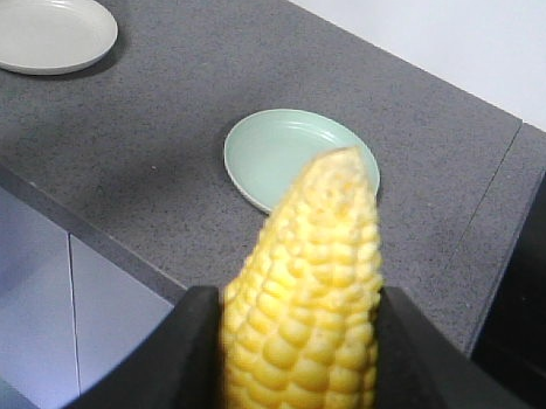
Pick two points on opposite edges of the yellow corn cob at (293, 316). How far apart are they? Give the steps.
Physical span ≈ 2.9 cm
Edge pixels: (223, 314), (372, 319)
Apparent span = √((372 − 223)² + (319 − 314)²) = 149 px
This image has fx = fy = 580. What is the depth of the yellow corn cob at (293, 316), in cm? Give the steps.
Depth = focal length × physical span / apparent span = 580 × 2.9 / 149 = 11.3 cm
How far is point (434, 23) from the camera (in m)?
0.933
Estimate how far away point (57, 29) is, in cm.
81.7
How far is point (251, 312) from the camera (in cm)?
11.1
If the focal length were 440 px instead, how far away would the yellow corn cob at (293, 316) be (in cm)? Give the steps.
Depth = focal length × physical span / apparent span = 440 × 2.9 / 149 = 8.6 cm
